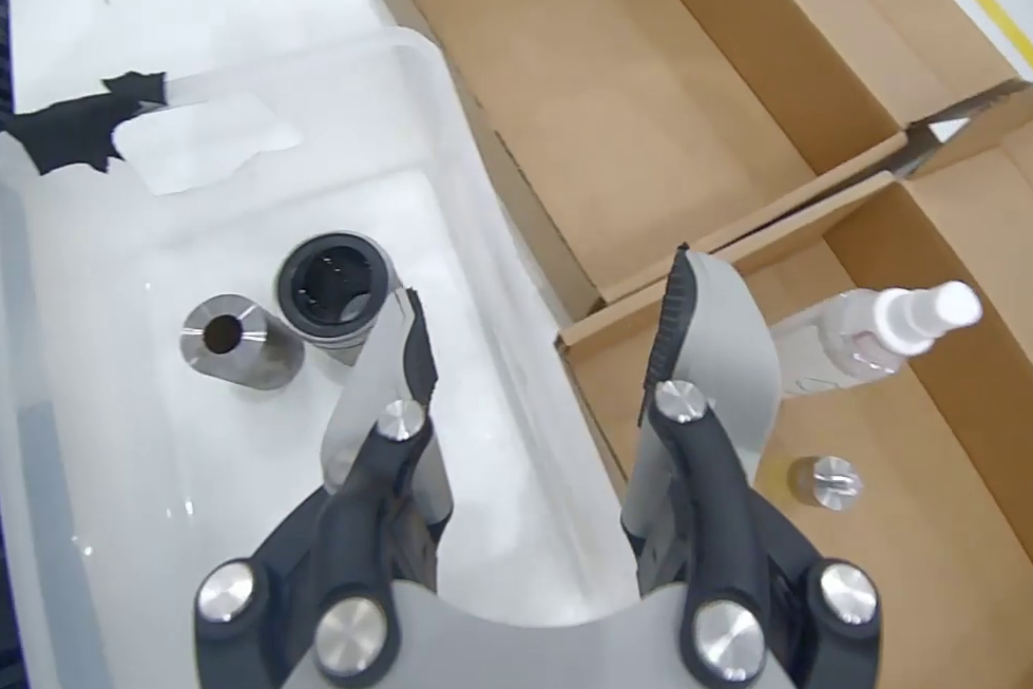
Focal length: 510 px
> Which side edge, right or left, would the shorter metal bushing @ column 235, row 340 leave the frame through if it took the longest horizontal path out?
right
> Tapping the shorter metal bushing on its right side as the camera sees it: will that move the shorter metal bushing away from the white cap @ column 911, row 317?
yes
